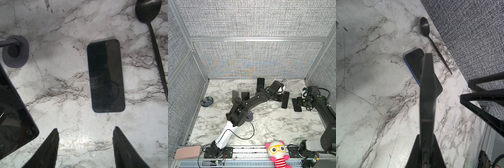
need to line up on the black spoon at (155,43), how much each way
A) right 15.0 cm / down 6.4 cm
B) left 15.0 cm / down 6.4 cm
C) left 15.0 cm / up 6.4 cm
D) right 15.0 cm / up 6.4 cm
D)
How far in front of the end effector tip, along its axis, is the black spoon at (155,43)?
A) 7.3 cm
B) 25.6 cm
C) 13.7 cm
C)
